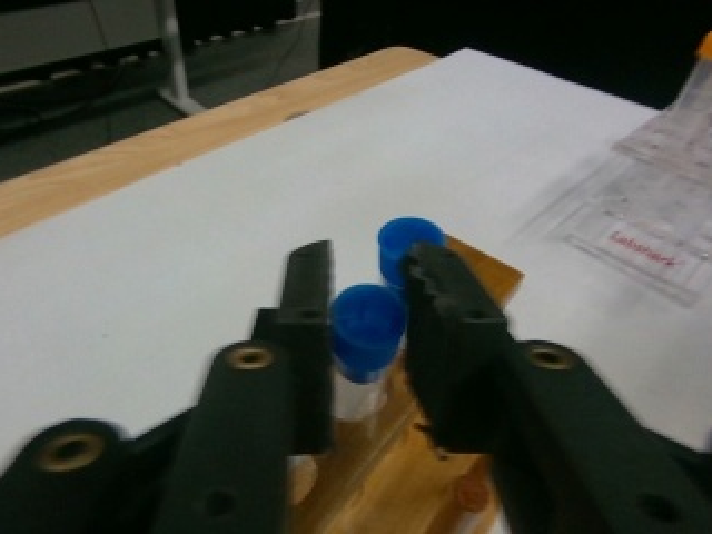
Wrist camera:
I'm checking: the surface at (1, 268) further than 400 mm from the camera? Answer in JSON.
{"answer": false}
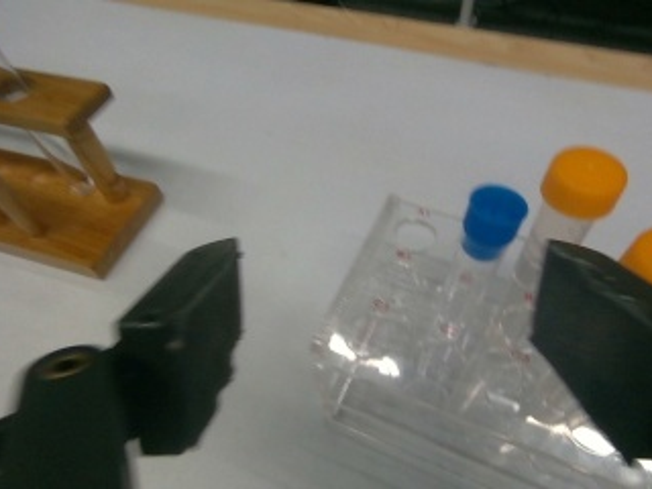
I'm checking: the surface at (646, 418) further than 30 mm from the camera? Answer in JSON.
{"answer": true}
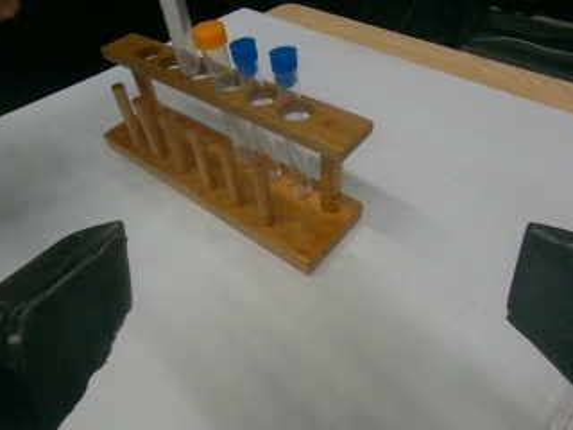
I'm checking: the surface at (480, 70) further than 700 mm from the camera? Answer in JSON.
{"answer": false}
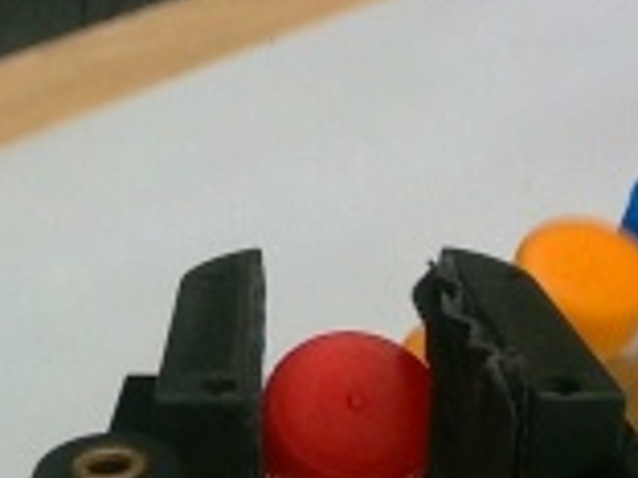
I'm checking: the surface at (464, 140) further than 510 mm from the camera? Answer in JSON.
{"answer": false}
